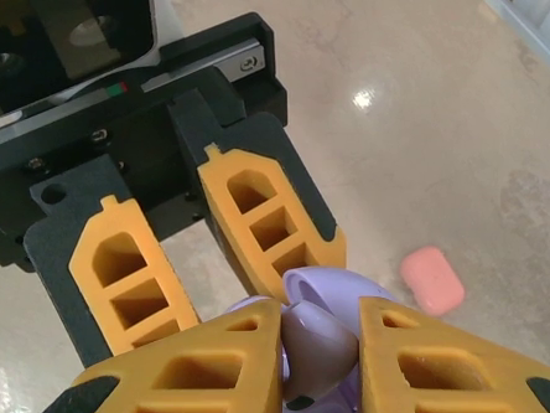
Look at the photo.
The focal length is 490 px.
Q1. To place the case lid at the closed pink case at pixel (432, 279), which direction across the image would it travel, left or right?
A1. right

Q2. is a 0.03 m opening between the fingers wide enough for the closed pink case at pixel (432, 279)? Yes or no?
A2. no

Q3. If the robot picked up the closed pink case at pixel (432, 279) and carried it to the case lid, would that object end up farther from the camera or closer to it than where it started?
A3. closer

